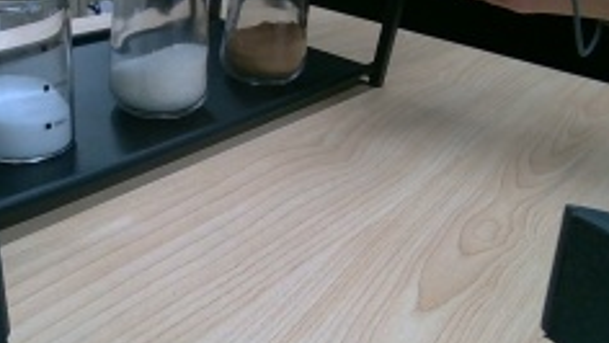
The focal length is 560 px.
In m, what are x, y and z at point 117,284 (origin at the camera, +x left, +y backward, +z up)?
(0.085, -0.243, -0.052)

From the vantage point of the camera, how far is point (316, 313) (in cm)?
25.2

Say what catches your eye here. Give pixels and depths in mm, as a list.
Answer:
- small jar [11, 45]: 272 mm
- mid jar [161, 6]: 353 mm
- brown jar [267, 6]: 434 mm

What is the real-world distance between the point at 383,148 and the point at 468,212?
89mm

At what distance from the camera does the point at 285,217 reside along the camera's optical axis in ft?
1.04

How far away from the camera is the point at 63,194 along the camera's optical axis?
0.29 metres

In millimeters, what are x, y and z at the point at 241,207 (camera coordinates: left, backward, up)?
(37, -319, -21)

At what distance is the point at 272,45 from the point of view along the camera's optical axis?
1.463 ft

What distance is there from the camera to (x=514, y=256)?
32.3cm

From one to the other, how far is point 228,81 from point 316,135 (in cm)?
9.4

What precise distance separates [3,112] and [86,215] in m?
0.07

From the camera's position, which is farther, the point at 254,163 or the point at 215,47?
the point at 215,47

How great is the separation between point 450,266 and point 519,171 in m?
0.15

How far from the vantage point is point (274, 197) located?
0.34 metres

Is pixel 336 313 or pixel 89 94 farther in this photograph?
pixel 89 94

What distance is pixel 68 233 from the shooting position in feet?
0.89

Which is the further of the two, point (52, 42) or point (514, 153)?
point (514, 153)

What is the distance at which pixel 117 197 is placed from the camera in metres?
0.31
